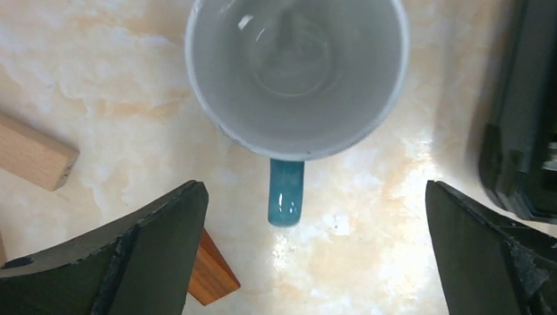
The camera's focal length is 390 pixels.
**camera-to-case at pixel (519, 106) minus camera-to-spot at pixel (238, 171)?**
Approximately -2.0 inches

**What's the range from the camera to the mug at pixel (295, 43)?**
Approximately 9.2 inches

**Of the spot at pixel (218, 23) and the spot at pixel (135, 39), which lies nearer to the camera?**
The spot at pixel (218, 23)

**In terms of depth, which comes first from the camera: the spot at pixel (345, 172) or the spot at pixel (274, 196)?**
The spot at pixel (274, 196)

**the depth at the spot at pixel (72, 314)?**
Approximately 2.9 inches

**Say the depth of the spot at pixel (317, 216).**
Approximately 10.4 inches

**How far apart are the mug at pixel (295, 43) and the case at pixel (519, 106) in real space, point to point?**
Approximately 5.3 inches

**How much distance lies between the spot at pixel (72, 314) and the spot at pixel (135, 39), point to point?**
Approximately 7.8 inches

